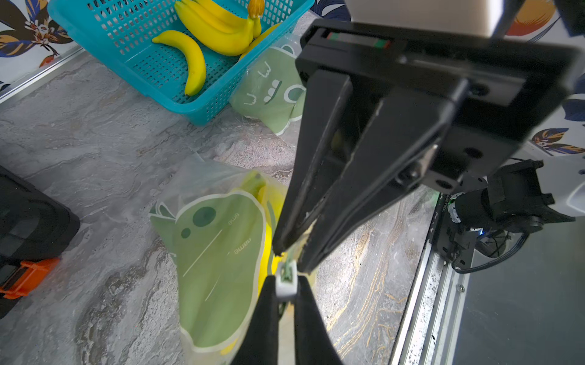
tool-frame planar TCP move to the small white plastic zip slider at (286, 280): 0.0 inches to the left, then 0.4 inches up.
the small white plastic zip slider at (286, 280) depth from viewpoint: 3.4 inches.
